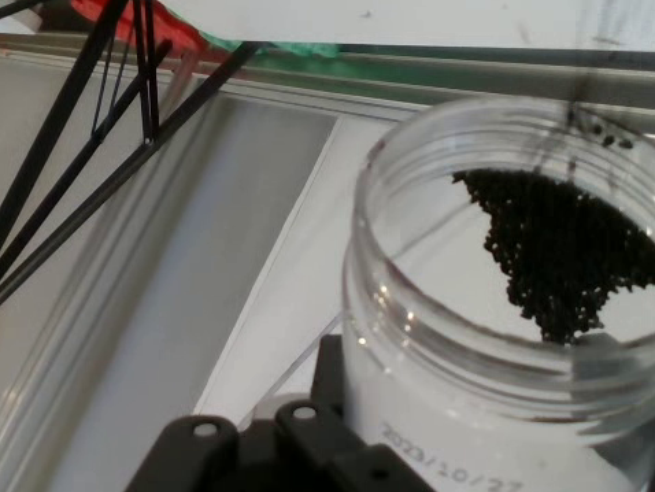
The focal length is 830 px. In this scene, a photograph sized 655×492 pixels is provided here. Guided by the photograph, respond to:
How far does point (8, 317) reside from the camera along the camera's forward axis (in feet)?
4.404

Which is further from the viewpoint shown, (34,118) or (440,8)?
(34,118)

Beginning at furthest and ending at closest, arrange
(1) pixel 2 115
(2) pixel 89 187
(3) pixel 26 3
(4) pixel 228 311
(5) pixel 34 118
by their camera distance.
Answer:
(1) pixel 2 115 → (5) pixel 34 118 → (2) pixel 89 187 → (4) pixel 228 311 → (3) pixel 26 3

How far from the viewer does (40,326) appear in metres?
1.232

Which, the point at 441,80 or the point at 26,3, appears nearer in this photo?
the point at 441,80

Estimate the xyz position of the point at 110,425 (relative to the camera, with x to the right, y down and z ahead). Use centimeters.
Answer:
(-28.0, 23.1, 107.2)

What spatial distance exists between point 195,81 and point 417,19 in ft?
2.142

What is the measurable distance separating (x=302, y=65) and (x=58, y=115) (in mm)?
283

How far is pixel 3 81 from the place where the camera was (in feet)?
6.432

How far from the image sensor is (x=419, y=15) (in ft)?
1.806

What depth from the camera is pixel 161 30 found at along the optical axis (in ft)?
3.733

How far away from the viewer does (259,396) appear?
2.935ft

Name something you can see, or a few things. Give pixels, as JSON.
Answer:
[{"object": "jar", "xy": [518, 352]}]

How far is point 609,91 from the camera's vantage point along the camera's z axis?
62.7 centimetres

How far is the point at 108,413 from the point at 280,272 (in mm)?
321

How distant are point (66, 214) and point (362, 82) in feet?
2.110

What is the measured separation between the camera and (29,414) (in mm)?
1104

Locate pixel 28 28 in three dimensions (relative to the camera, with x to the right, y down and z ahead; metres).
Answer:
(-0.467, -0.341, 1.289)
